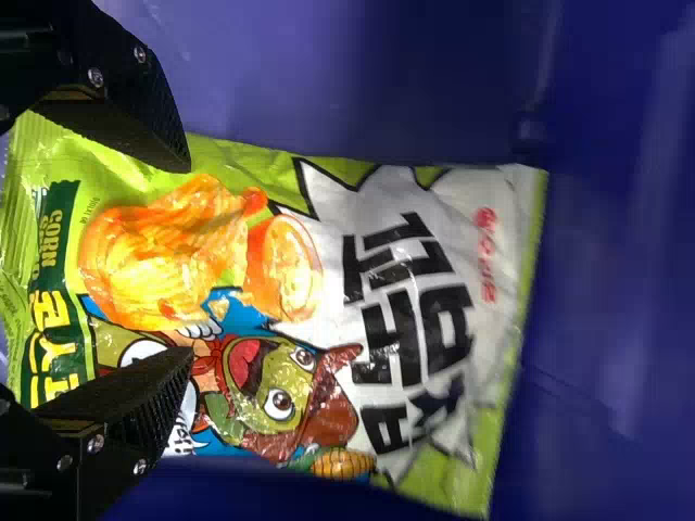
Q: The spot at 388,102 vs the spot at 583,269: how much deeper into the scene is the first?
A: 4.1 cm
Q: Depth-wise, which is further back, the spot at 250,233 or the spot at 530,366?
A: The spot at 530,366
Q: What depth would a depth sensor at the camera report for the spot at 556,249?
A: 20.2 cm
Q: How far is the spot at 583,269 to the spot at 388,102?
A: 12.6 cm
